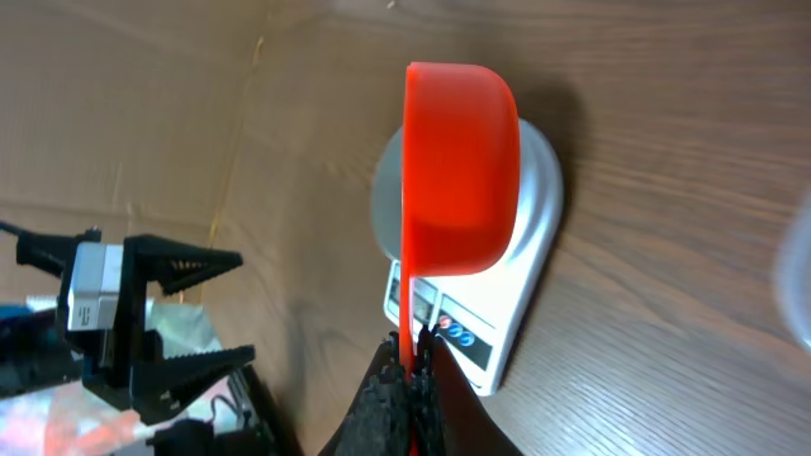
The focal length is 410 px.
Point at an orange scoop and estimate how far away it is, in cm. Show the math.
Pixel: (460, 118)
Opposite edges: (402, 220), (514, 222)
Size in pixels = sqrt((514 - 402)^2 + (222 - 220)^2) = 112 px
Real size ≈ 2.8 cm
Depth = focal length * real size / size in pixels = 410 * 2.8 / 112 = 10.2 cm
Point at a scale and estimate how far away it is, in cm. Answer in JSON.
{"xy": [474, 303], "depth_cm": 33.9}
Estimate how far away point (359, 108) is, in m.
0.564
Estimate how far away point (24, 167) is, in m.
0.777
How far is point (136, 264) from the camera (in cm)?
31.6
